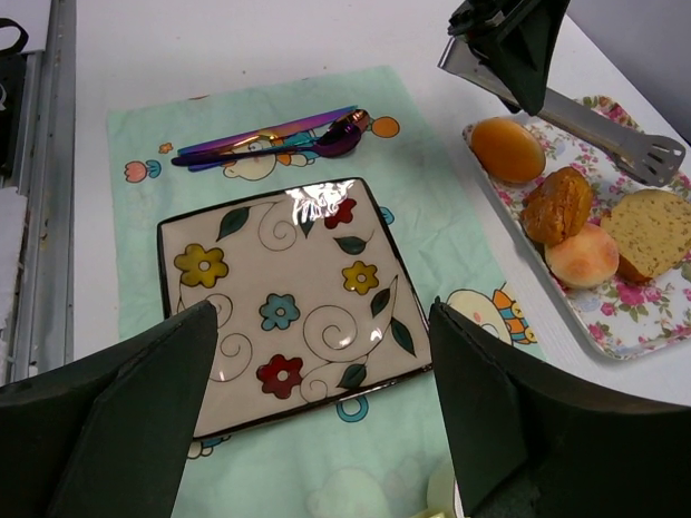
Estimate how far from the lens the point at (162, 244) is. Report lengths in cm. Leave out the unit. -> 41
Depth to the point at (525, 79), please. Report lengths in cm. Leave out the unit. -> 36
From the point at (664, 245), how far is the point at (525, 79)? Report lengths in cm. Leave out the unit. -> 22
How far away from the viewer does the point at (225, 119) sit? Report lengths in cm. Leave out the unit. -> 52
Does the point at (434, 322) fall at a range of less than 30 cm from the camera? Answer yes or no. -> yes
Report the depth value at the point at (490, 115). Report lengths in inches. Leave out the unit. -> 21
